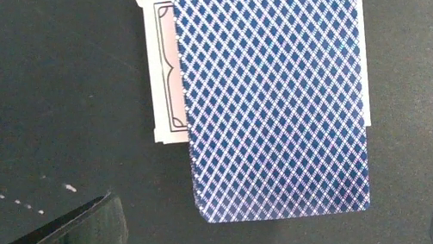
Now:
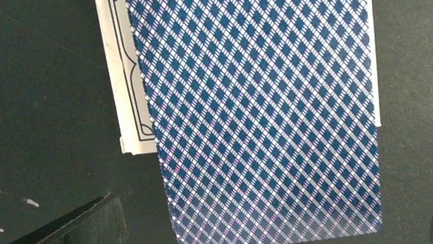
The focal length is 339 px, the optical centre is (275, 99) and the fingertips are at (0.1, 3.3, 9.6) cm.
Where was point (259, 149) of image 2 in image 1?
[271, 135]
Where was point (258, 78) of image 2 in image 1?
[272, 78]
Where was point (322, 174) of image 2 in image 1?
[321, 158]
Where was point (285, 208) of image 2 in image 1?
[290, 186]
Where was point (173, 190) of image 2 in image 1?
[199, 167]
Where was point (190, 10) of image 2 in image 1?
[223, 24]
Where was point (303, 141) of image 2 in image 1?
[306, 130]
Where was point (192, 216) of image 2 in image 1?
[213, 191]
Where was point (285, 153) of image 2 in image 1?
[291, 139]
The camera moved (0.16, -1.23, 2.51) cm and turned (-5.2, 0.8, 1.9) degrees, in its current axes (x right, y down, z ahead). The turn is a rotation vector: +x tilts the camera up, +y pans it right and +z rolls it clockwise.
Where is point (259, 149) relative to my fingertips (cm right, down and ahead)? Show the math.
Same point in image 1: (271, 135)
Lens distortion: small
Corrected for the turn = (271, 135) rotated by (5.2, -0.8, -1.9) degrees = (267, 104)
Disparity in y = 104 - 149 = -45 px
Pixels from centre = 104 - 99 = 5 px
Depth = (focal length * move down - pixels from centre * move ahead) / disparity = (339 * (-1.23) - 5 * 2.51) / (-45) = (-416.97 - 12.55) / (-45) = -429.52 / (-45) = 9.5 cm
Right of the camera = (x - centre x) * depth / focal length = (259 - 275) * 9.5 / 339 = -0.4 cm
Down from the camera = (y - centre y) * depth / focal length = (149 - 99) * 9.5 / 339 = 1.4 cm
From the fingertips = (right, down, depth) - fingertips = (-0.4, 1.4, 9.5) - (0.1, 3.3, 9.6) = (-0.5, -1.9, -0.1) cm
Is that point where the fingertips would close? maybe
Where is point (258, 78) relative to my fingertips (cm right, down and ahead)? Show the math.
Same point in image 1: (272, 78)
Lens distortion: small
Corrected for the turn = (272, 78) rotated by (5.2, -0.8, -1.9) degrees = (266, 47)
Disparity in y = 47 - 78 = -31 px
Pixels from centre = 47 - 99 = -52 px
Depth = (focal length * move down - pixels from centre * move ahead) / disparity = (339 * (-1.23) - (-52) * 2.51) / (-31) = (-416.97 - (-130.52)) / (-31) = -286.45 / (-31) = 9.2 cm
Right of the camera = (x - centre x) * depth / focal length = (258 - 275) * 9.2 / 339 = -0.5 cm
Down from the camera = (y - centre y) * depth / focal length = (78 - 99) * 9.2 / 339 = -0.6 cm
From the fingertips = (right, down, depth) - fingertips = (-0.5, -0.6, 9.2) - (0.1, 3.3, 9.6) = (-0.6, -3.9, -0.4) cm
Is that point where the fingertips would close? no
